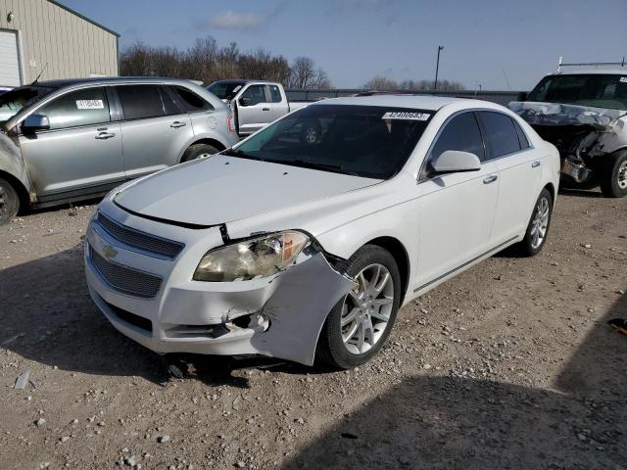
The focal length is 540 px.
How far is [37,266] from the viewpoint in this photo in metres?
4.77

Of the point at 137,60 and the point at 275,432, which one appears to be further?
the point at 137,60

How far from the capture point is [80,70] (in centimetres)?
2323

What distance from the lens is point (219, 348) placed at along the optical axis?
278 cm

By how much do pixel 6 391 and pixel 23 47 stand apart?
21.5 m

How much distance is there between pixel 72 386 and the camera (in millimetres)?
3023

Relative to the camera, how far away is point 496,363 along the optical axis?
11.3 ft

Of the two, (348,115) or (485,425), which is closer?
(485,425)

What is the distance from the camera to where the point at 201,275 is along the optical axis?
271 cm

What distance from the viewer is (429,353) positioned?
3.54 meters

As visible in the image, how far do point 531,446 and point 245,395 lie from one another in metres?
1.51

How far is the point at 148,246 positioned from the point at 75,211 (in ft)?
14.7

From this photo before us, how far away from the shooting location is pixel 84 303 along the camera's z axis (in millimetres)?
4020

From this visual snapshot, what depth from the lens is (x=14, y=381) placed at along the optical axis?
3.06 metres

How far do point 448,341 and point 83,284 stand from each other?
2.89 meters

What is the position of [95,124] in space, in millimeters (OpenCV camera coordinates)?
(-2672, -1351, 6574)

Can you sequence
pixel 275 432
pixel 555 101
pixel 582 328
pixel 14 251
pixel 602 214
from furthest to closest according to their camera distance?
pixel 555 101
pixel 602 214
pixel 14 251
pixel 582 328
pixel 275 432

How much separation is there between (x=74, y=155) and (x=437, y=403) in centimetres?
523

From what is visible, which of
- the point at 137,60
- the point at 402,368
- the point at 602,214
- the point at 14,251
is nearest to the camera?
the point at 402,368

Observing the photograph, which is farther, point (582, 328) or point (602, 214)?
point (602, 214)

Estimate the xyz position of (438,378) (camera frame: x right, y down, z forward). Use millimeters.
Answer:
(758, 871, 3256)

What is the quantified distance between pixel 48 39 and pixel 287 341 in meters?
23.0

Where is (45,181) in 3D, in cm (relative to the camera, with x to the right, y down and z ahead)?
(-312, -62, 624)
